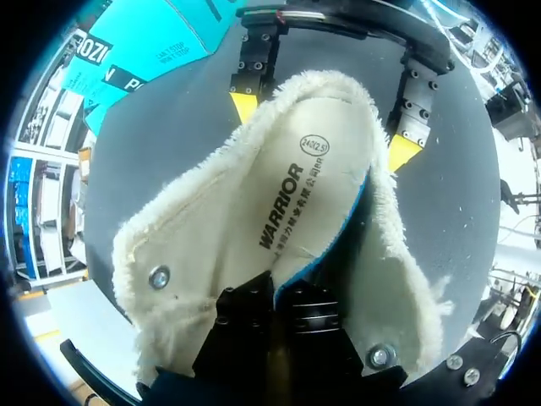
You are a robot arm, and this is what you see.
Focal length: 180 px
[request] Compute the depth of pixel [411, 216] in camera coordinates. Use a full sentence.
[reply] In this image, the depth of pixel [411, 216] is roughly 10.8 centimeters.
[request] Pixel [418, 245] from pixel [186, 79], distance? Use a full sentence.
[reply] From pixel [418, 245] to pixel [186, 79] it is 29.1 centimeters.
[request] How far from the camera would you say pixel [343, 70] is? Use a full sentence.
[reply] Pixel [343, 70] is at a depth of 11.8 centimeters.
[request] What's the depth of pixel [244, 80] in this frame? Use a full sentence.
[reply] The estimated depth of pixel [244, 80] from the camera is 10.3 centimeters.
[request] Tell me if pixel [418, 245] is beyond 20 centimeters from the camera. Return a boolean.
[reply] False
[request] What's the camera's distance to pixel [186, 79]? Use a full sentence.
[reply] Along the camera's viewing axis, pixel [186, 79] is 15.2 centimeters out.
